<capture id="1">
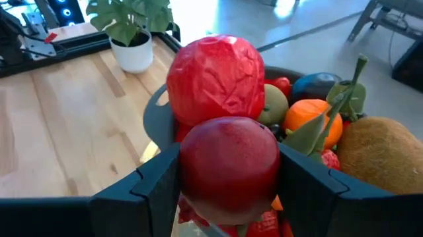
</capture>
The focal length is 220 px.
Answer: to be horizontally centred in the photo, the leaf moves right.
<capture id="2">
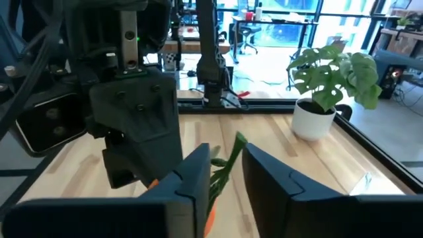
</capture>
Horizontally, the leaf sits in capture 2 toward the right.
